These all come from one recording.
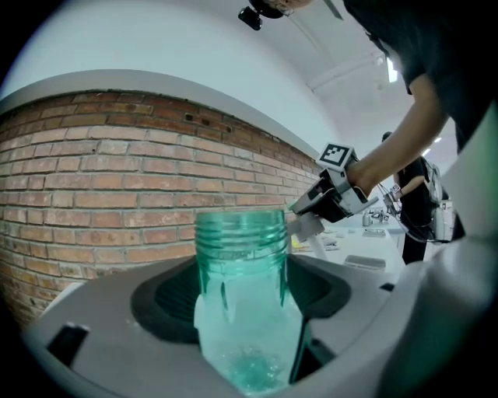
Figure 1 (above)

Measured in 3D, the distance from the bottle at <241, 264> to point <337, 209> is 0.273 meters.
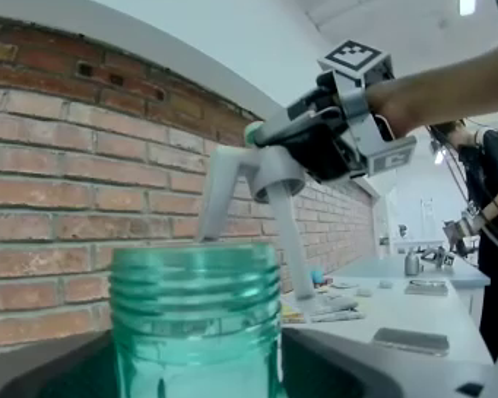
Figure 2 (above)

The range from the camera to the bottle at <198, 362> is 0.059 meters.
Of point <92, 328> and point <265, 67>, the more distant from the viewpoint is point <265, 67>.
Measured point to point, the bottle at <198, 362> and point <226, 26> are 0.777 meters apart.
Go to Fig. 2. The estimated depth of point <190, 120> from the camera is 0.596 meters.
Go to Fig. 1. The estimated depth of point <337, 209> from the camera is 0.235 meters.
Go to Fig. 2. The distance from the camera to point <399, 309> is 0.551 meters.
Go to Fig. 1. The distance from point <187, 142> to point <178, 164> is 0.099 meters.
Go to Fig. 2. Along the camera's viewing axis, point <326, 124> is 0.263 meters out.
